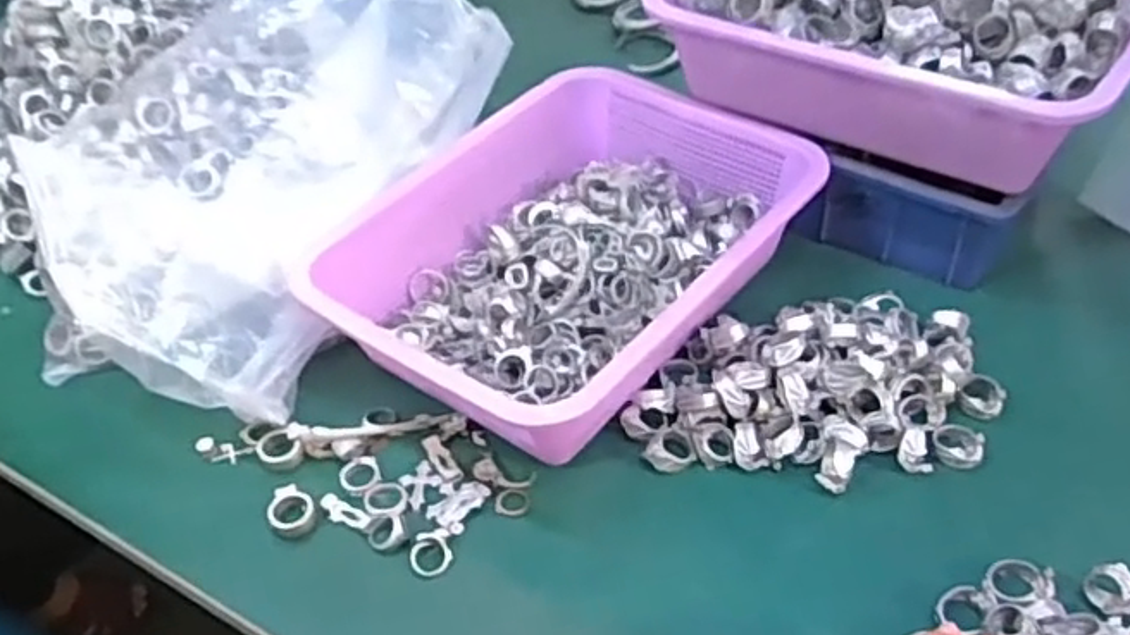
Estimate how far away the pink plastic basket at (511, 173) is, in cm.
62.6
